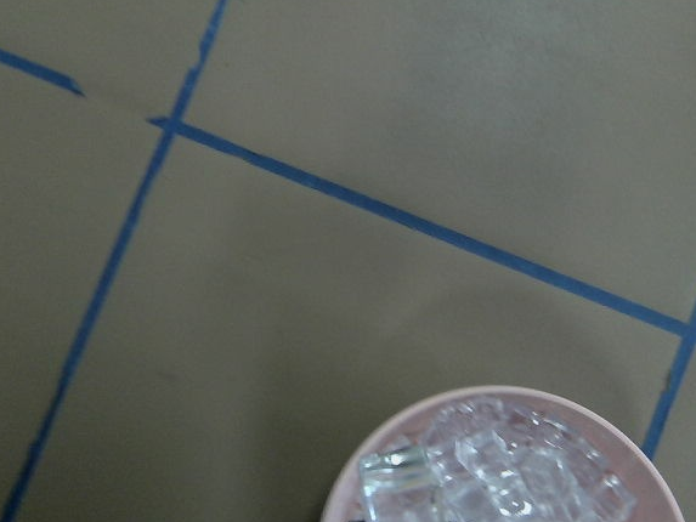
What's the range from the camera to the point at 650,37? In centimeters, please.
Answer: roughly 40.2 centimeters
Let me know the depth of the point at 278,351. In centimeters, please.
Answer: roughly 41.1 centimeters
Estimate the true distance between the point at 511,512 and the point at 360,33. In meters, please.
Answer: roughly 0.343 meters
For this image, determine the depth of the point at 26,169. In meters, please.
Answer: roughly 0.431 meters
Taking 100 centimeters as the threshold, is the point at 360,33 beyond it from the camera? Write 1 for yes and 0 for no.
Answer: 0
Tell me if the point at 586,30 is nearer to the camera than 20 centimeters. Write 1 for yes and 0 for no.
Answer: 0
